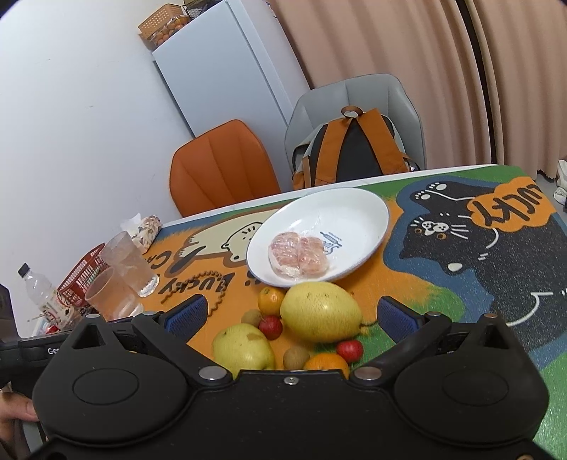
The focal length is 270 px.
Compared with the small orange located at column 323, row 361, is the white plate located at column 349, row 219 farther from the camera or closer to it? Format: JSON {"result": "farther"}
Hey, quick question: would the yellow fruit located at column 318, row 310 be too wide for the gripper if the fingers open to 0.1m? Format: JSON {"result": false}
If the red basket located at column 71, row 291 stays put, which way does the small orange located at column 323, row 361 go to reach it, right or left? Format: JSON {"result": "left"}
